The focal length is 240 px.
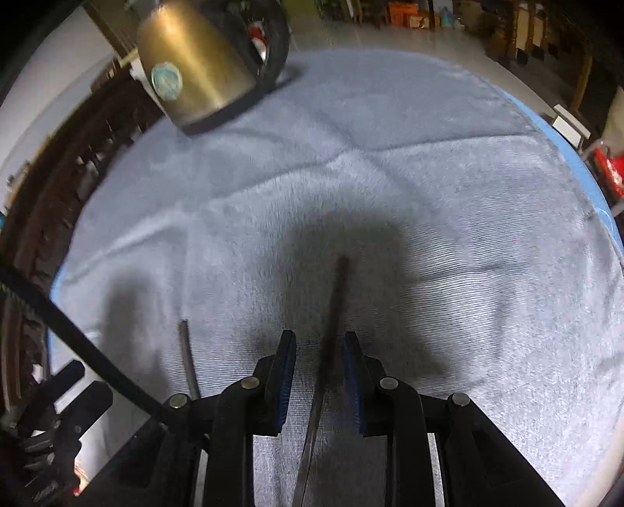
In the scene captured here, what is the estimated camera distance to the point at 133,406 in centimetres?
14.1

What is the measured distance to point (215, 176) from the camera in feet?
0.659

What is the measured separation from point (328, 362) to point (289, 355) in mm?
30

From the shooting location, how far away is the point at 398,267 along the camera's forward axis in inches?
5.15

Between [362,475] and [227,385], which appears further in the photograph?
[227,385]

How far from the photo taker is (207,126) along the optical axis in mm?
244

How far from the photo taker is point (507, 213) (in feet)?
0.402

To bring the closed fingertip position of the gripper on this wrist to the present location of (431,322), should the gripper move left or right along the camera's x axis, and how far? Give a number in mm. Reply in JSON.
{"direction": "right", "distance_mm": 60}

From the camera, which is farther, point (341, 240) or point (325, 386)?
point (341, 240)

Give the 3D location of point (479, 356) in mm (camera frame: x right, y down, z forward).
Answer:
(88, 44, 103)

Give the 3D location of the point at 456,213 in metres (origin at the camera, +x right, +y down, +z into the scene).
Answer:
(0.090, -0.040, 0.132)

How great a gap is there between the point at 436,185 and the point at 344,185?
2.59 inches

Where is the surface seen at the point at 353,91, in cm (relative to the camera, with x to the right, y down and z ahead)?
(4.1, -20.3, 20.6)

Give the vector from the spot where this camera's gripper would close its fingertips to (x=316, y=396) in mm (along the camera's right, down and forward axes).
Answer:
(-1, 29, -12)

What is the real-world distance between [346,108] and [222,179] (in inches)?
5.48

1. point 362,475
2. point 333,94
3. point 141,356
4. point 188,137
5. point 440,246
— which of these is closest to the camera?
point 362,475

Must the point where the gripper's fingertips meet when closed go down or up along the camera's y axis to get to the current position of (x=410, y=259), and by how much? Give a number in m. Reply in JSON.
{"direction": "up", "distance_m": 0.046}

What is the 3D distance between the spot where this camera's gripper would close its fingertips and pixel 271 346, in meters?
0.028

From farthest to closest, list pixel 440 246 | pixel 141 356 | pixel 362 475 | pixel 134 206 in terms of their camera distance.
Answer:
pixel 134 206 → pixel 141 356 → pixel 440 246 → pixel 362 475

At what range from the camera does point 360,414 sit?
70 mm

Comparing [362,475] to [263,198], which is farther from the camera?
[263,198]

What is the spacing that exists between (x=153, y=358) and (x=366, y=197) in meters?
0.201

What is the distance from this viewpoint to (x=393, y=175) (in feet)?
0.502

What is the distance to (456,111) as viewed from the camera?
16.5cm

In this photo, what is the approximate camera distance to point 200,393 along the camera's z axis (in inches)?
5.22

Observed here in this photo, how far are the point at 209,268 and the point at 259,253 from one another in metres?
0.042

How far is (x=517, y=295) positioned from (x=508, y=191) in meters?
0.080
